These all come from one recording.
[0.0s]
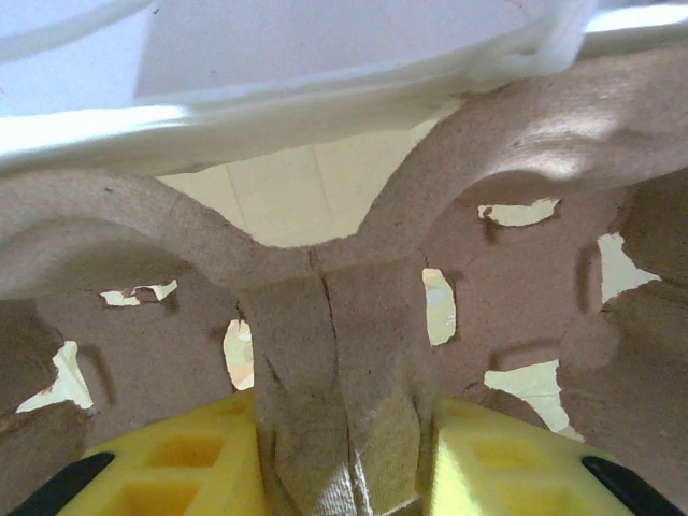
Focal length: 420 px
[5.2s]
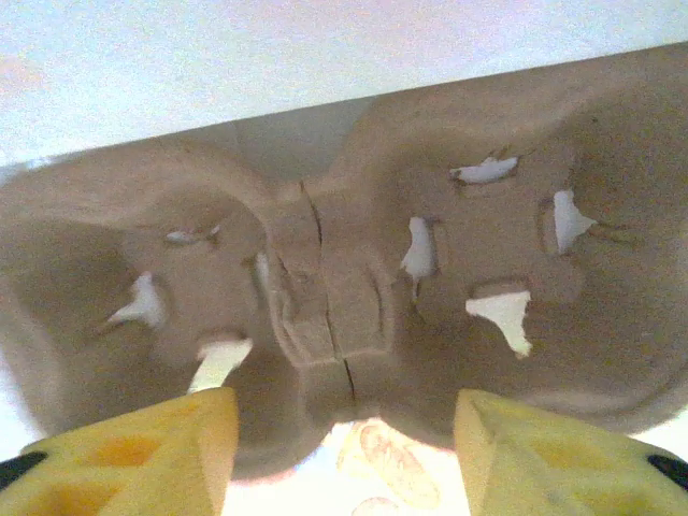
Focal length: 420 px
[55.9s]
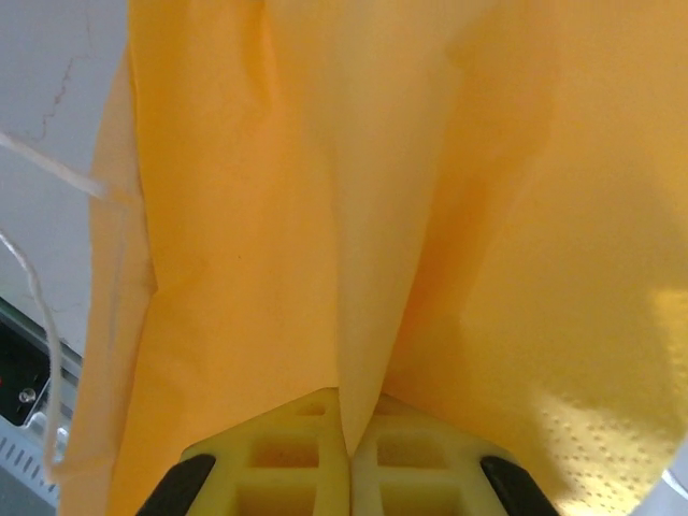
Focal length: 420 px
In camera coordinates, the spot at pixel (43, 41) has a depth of four hundred millimetres.
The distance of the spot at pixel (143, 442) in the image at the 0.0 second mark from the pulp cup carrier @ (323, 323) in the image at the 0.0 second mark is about thirty-four millimetres.
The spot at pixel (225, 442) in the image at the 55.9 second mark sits sixty-eight millimetres from the camera.
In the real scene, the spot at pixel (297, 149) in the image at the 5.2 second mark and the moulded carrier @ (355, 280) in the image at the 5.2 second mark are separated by fifty-five millimetres, point to point.
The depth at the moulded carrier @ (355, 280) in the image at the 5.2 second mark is one hundred fifteen millimetres.
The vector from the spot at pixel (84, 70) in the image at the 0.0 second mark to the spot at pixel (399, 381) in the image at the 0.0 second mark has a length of three hundred eight millimetres.
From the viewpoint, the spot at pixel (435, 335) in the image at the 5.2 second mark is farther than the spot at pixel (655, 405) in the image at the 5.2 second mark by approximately thirty-seven millimetres.
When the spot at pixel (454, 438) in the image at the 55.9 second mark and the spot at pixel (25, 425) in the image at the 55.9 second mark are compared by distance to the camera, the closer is the spot at pixel (454, 438) in the image at the 55.9 second mark.
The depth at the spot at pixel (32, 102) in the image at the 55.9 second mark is four hundred two millimetres.
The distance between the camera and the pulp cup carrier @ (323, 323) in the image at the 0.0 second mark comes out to sixty-nine millimetres.
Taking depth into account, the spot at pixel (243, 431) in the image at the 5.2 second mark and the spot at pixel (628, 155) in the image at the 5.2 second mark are one hundred fifty millimetres apart.
